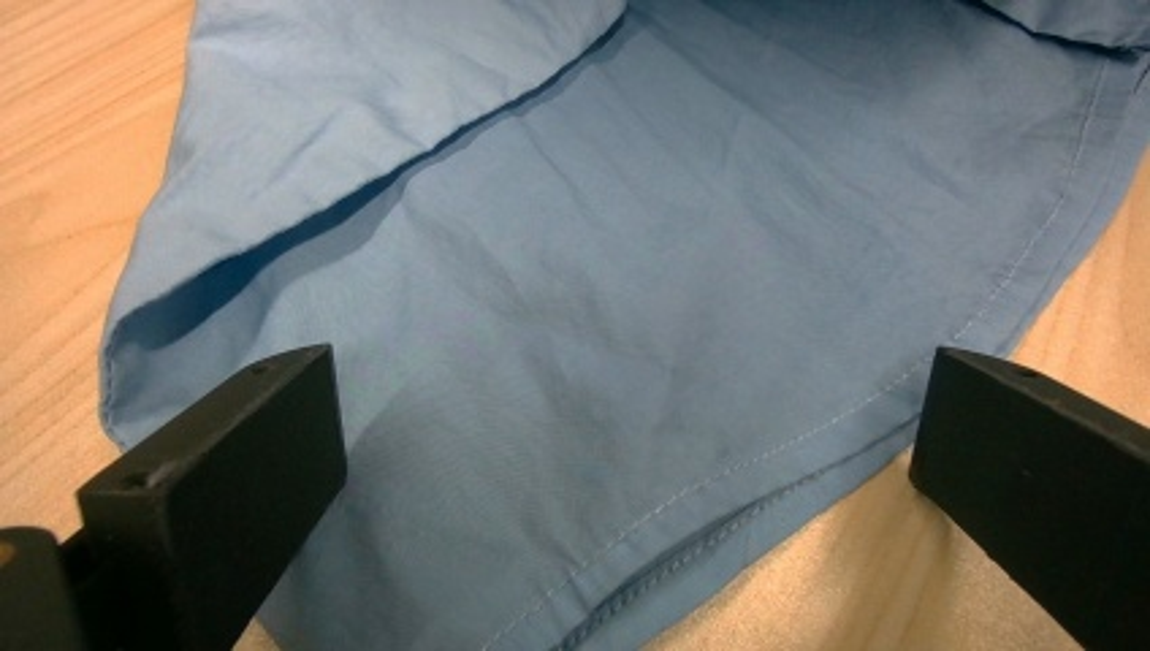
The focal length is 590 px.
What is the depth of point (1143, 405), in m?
0.100
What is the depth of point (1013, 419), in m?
0.068
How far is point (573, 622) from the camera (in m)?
0.083
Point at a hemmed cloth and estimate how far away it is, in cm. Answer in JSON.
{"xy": [611, 272], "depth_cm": 11.1}
